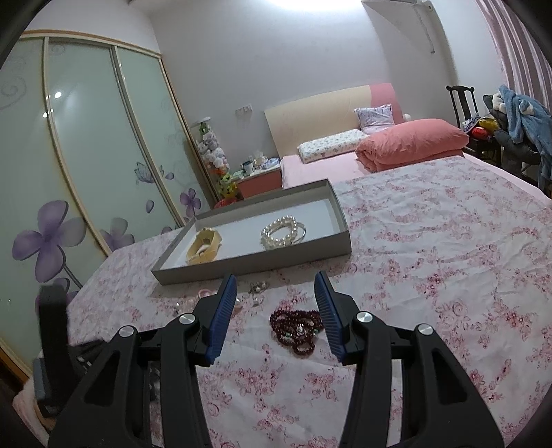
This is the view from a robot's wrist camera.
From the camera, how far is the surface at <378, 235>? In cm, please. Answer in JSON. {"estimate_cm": 26.6}
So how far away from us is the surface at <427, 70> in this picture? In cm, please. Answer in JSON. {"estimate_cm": 155.4}
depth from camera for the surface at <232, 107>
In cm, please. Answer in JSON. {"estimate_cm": 200.3}
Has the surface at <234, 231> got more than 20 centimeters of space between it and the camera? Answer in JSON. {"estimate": true}
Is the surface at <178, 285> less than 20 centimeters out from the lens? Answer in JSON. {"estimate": false}
